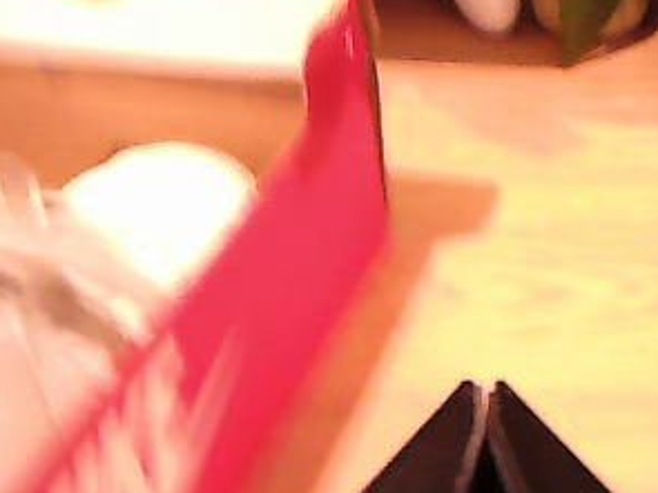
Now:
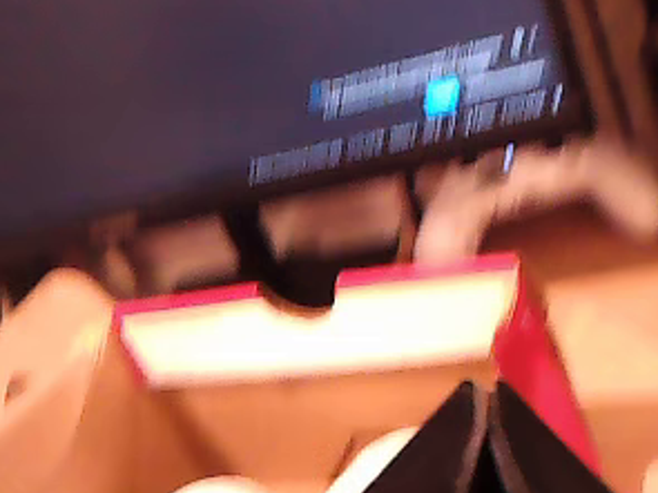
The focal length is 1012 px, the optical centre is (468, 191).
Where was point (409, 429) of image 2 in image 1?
[186, 147]
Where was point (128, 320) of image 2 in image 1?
out of view
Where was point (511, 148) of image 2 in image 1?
out of view
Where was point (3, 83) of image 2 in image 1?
out of view
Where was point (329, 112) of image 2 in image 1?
out of view
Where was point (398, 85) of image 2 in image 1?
out of view
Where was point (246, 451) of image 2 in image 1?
out of view
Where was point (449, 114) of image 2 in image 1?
out of view
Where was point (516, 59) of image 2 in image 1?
out of view
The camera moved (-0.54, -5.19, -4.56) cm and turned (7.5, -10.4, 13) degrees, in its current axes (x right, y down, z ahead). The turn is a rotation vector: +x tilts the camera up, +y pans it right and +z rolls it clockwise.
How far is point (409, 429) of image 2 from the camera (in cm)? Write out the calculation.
Match in image 1: (186, 147)
Lens distortion: small
Without the rotation = (186, 147) rotated by (-7.5, 10.4, -13) degrees = (386, 321)
Disparity in y = 321 - 429 = -108 px
Pixels from centre = 321 - 191 = 130 px
Depth = (focal length · move down - pixels from centre · move ahead) / disparity = (1012 · (-5.19) - 130 · (-4.56)) / (-108) = (-5252.28 - (-592.8)) / (-108) = -4659.48 / (-108) = 43.1 cm
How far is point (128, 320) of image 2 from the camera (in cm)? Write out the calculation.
Match in image 1: out of view, so can't triangulate
Estimated depth ≈ 45.2 cm
